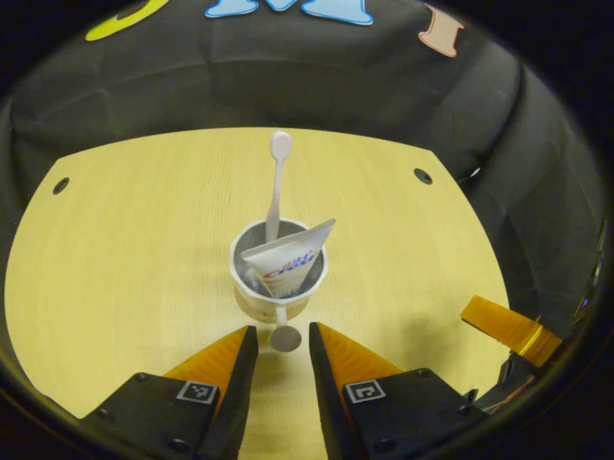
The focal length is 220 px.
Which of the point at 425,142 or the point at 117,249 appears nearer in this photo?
the point at 117,249

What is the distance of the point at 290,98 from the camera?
0.43m

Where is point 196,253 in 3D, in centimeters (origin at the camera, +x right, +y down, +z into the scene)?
(-14.7, 3.5, 25.8)

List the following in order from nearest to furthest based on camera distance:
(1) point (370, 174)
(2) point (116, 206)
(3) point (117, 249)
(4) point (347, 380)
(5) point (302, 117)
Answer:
(4) point (347, 380), (3) point (117, 249), (2) point (116, 206), (1) point (370, 174), (5) point (302, 117)

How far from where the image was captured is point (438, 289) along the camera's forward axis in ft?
0.99

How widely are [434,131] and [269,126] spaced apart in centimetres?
50.4

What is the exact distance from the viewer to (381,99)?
1.432 ft

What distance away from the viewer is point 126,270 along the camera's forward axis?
21.6 cm

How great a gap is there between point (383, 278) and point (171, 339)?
0.30 metres

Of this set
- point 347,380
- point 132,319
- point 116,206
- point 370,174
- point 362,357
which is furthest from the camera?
point 370,174

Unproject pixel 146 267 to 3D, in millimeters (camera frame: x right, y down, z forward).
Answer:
(-214, 58, 227)

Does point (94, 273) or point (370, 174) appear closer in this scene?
point (94, 273)

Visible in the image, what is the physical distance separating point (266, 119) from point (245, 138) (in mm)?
127

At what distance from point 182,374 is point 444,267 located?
402mm

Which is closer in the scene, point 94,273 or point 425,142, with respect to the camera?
point 94,273

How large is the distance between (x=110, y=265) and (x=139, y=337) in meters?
0.13

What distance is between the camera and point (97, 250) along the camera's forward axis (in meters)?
0.21

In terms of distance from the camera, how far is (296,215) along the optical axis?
320 mm

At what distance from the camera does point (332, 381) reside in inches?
3.02

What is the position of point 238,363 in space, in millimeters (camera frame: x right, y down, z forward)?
(-33, 80, 89)

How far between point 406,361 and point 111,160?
0.72m

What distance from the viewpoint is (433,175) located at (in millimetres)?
471

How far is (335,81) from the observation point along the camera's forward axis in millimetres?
395
